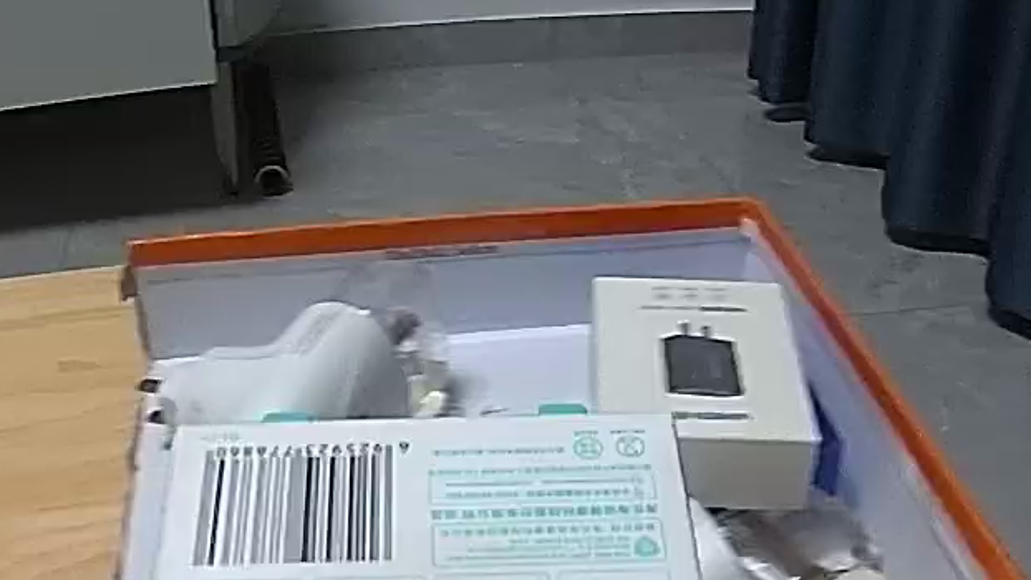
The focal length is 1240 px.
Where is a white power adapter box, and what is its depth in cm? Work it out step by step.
Pixel: (683, 347)
Edges: (595, 393), (806, 393)
Size in pixels = 806 - 595 = 211 px
Real size ≈ 5.5 cm
Depth = focal length · real size / size in pixels = 1240 · 5.5 / 211 = 32.3 cm
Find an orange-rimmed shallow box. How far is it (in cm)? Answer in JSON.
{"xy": [499, 287], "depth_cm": 42.8}
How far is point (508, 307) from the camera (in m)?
0.433
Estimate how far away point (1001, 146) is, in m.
1.154
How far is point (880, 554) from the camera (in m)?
0.316
